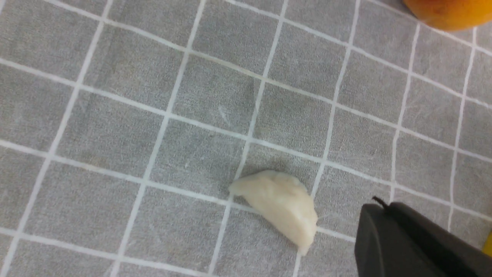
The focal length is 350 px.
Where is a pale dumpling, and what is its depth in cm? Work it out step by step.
Pixel: (274, 191)
Edge pixels: (252, 175), (316, 231)
Apparent span = sqrt((316 - 252)**2 + (231 - 175)**2) = 85 px
Physical span ~ 4.9 cm
Distance = focal length * physical span / apparent span = 350 * 4.9 / 85 = 20.2 cm
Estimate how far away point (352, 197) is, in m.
0.213
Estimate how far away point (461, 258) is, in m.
0.086
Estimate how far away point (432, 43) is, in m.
0.246
